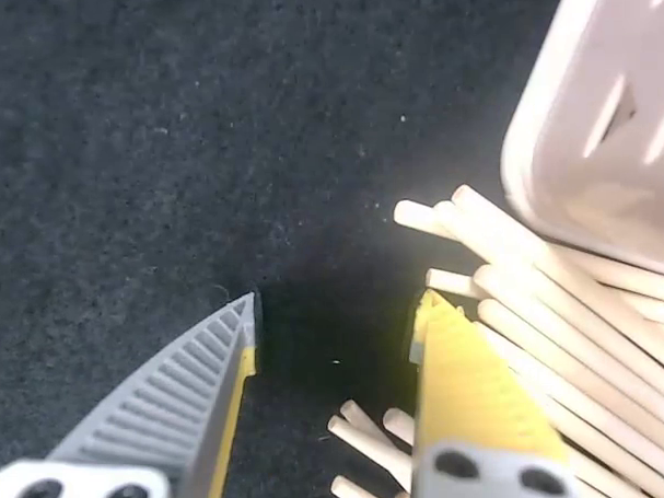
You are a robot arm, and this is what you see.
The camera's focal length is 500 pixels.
Query: From where this photo was taken, how far away is pixel 341,447?
[A] 13 cm
[B] 4 cm
[C] 8 cm
Result: [A]
Query: Say the depth of pixel 185,100.
[A] 6 cm
[B] 20 cm
[C] 11 cm
[D] 36 cm
Result: [C]
Query: Along the viewing direction, how far away is pixel 284,67?
[A] 11 cm
[B] 19 cm
Result: [A]
Query: Range to pixel 560,308?
[A] 4 cm
[B] 7 cm
[C] 12 cm
[D] 2 cm
Result: [C]
Query: Distance of pixel 209,72 from the lens?
[A] 5 cm
[B] 11 cm
[C] 44 cm
[D] 22 cm
Result: [B]
Query: In this picture, how far from the camera is pixel 361,293?
[A] 1 cm
[B] 6 cm
[C] 3 cm
[D] 12 cm
Result: [D]
Query: please estimate depth for pixel 663,261
[A] 12 cm
[B] 20 cm
Result: [A]
